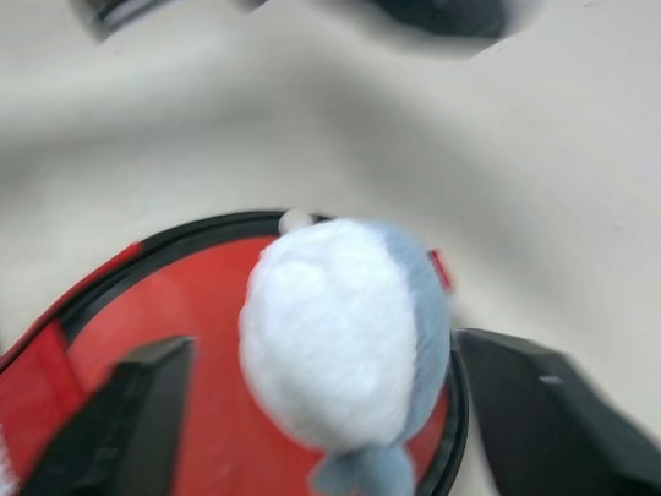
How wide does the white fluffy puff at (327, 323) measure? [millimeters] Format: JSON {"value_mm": 54}
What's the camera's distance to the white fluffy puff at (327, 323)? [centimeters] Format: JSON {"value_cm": 13.7}
